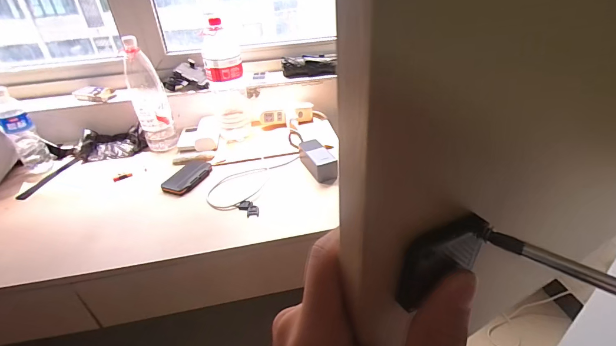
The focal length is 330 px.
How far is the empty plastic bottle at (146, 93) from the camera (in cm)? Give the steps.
Edges: (128, 35), (166, 151)
Real size ≈ 35.0 cm
Size in the image = sqrt((166 - 128)^2 + (151 - 35)^2) = 122 px
Depth = focal length * real size / size in the image = 330 * 35.0 / 122 = 94.7 cm
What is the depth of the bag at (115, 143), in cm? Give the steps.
Edges: (73, 152), (146, 142)
Real size ≈ 22.5 cm
Size in the image = sqrt((146 - 73)^2 + (152 - 142)^2) = 74 px
Depth = focal length * real size / size in the image = 330 * 22.5 / 74 = 100.3 cm
